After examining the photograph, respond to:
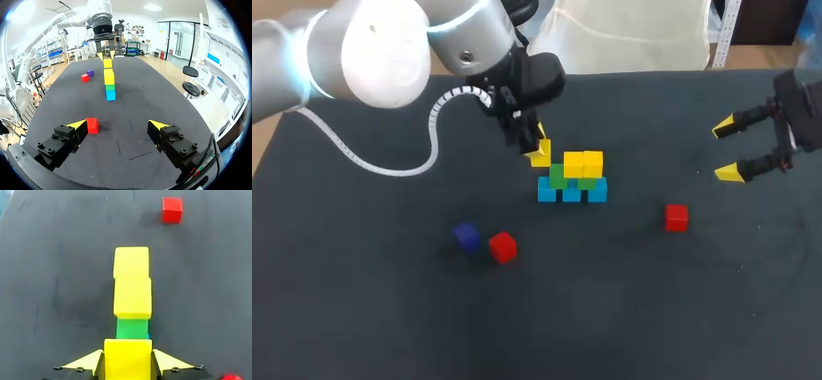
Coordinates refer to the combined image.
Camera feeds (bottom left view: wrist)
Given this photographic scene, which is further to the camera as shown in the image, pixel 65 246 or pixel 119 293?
pixel 65 246

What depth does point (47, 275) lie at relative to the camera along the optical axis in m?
0.265

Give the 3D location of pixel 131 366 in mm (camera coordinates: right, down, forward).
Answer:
(3, 51, 102)

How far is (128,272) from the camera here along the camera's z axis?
151 millimetres

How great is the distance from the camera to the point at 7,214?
347 millimetres

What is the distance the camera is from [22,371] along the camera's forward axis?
0.706 ft

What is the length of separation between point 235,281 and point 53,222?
33.4cm

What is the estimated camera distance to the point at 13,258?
29.0cm

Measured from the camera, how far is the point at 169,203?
24.9 centimetres

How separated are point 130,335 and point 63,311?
0.124m

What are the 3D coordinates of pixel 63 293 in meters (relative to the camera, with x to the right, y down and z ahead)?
(-0.093, 0.012, 0.250)

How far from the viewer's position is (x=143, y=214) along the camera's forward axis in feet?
0.927

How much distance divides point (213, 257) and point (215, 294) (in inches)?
2.35

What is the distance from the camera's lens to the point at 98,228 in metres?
0.284

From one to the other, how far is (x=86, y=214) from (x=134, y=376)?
0.286m

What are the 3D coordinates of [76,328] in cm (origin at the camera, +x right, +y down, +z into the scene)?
(-6.8, 6.0, 23.0)

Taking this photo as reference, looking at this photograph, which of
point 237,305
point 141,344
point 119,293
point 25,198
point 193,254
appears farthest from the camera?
point 25,198

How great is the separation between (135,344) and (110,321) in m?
0.123

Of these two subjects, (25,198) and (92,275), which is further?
(25,198)

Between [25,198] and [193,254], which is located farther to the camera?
[25,198]

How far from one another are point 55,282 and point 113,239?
0.114 m

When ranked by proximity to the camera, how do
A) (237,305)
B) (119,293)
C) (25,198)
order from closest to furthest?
(119,293) < (237,305) < (25,198)

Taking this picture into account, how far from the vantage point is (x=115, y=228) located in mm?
279
